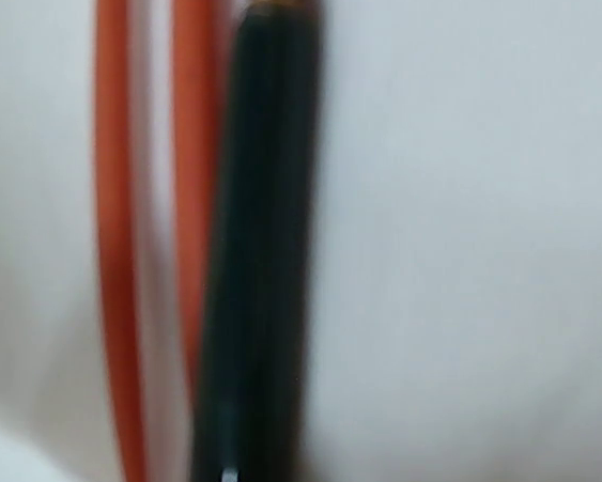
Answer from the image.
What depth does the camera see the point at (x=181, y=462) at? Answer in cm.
11.1 centimetres.
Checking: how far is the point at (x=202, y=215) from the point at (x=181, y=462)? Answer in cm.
I get 4.2 centimetres.
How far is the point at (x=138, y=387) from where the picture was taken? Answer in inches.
It's 4.5 inches away.
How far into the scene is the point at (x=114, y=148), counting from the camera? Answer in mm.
It's 111 millimetres away.
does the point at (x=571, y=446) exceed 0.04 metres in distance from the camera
yes
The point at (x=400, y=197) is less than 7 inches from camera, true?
yes
